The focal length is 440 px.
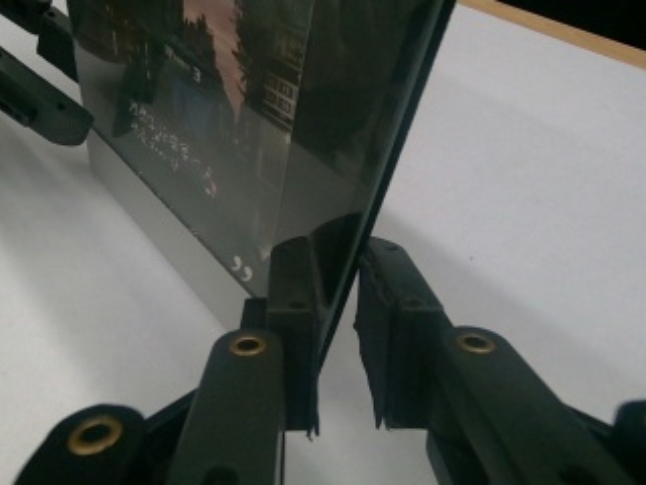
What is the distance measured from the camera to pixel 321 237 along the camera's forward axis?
89 millimetres

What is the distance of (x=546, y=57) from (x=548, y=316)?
0.782 feet

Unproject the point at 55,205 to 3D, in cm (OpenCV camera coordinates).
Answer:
(-12.3, -1.7, 19.4)

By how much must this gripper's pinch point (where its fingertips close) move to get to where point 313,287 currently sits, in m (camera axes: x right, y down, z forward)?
(-0.004, 0.002, -0.030)

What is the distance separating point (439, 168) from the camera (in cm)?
23.4

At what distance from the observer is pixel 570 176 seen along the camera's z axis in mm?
238

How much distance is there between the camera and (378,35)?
66mm

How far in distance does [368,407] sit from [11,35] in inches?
13.48

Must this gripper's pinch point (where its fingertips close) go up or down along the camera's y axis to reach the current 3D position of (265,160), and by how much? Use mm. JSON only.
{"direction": "up", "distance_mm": 24}

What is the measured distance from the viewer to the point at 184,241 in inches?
6.38

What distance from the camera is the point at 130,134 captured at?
0.543 ft

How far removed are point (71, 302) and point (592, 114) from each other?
308mm

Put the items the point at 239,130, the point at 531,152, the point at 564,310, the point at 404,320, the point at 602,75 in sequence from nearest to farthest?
the point at 404,320 < the point at 239,130 < the point at 564,310 < the point at 531,152 < the point at 602,75

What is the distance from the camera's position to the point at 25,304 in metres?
0.158

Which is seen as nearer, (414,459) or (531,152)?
(414,459)

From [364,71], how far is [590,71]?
325 millimetres

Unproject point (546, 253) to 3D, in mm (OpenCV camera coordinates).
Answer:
(98, 5, 200)

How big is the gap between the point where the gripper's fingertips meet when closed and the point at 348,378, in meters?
0.056

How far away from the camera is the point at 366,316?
0.290 ft

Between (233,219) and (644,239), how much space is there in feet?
0.646

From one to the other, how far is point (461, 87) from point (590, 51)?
15.6 centimetres

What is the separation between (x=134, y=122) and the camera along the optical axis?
0.522ft

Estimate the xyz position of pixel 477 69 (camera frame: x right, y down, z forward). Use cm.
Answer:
(10.7, -12.1, 31.2)

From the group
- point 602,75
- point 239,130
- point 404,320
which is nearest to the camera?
point 404,320

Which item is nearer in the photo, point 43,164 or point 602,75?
point 43,164

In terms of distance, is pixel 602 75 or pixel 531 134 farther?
pixel 602 75

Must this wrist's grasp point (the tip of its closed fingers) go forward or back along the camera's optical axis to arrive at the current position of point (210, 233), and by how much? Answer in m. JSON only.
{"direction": "forward", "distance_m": 0.026}
